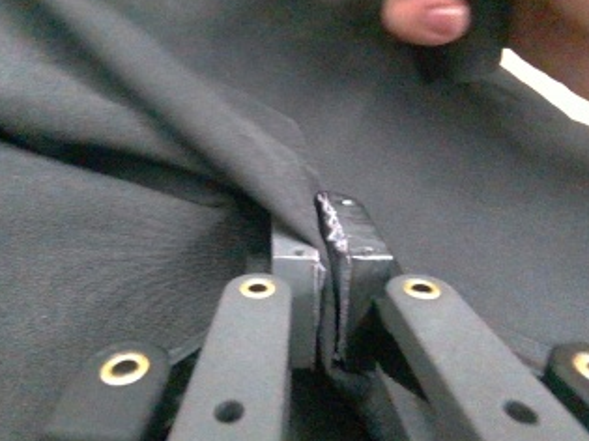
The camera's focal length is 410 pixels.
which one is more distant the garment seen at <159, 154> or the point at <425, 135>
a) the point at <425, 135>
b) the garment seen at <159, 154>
a)
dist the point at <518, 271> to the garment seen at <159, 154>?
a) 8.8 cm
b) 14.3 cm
b)
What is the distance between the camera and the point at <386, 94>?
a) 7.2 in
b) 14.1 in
a)
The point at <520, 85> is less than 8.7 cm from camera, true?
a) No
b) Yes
a)
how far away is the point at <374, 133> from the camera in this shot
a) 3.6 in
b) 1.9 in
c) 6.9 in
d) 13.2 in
c)
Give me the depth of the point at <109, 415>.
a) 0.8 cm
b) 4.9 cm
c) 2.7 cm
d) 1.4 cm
b)
